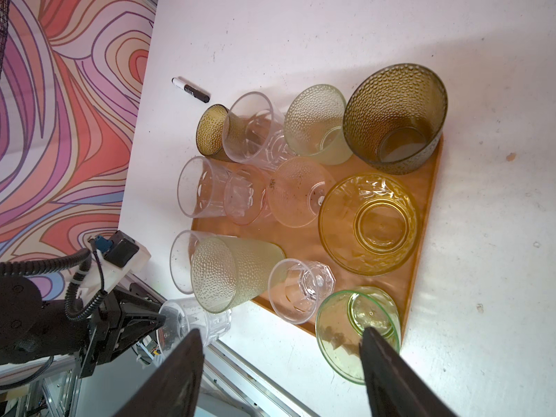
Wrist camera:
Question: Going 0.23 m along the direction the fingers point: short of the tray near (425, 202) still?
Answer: No

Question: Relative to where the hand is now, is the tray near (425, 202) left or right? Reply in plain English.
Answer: The side of the gripper that the tray near (425, 202) is on is the right.

